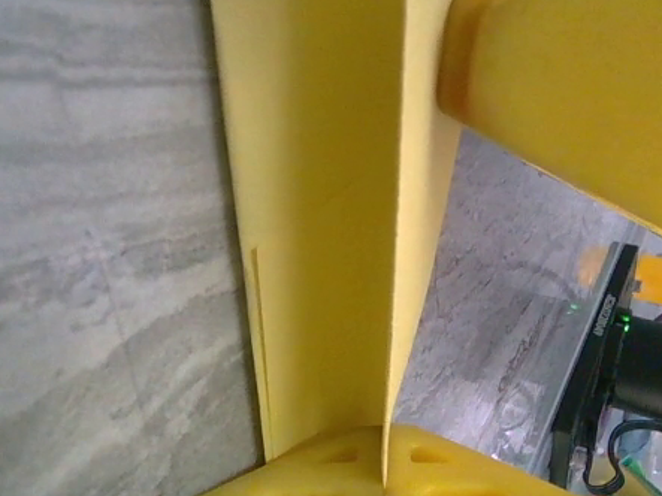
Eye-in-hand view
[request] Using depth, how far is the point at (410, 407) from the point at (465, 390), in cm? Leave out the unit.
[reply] 3.7
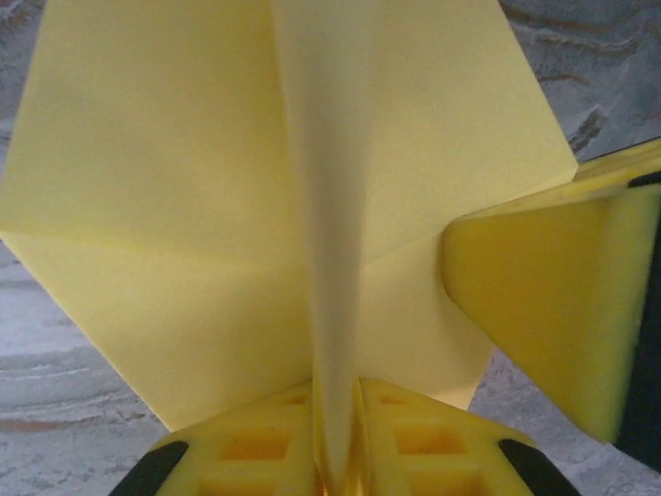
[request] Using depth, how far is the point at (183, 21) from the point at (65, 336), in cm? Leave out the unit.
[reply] 6.4
